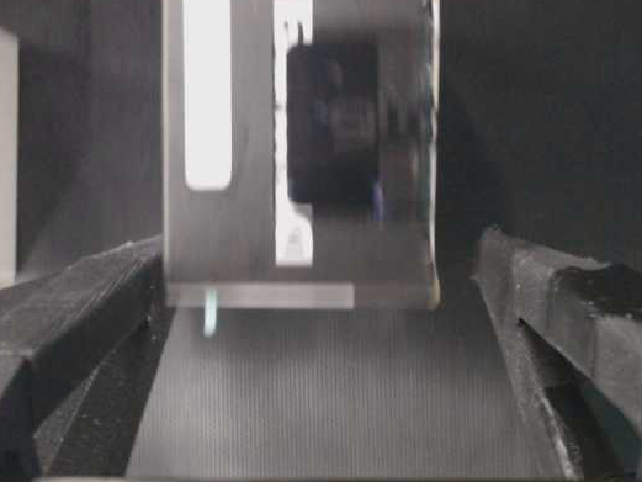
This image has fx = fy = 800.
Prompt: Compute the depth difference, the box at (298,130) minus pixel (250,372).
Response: About -5.8 cm

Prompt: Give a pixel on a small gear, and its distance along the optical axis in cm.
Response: Not found

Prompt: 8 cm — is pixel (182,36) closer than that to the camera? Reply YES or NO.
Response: NO

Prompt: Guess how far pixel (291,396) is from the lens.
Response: About 19.3 cm

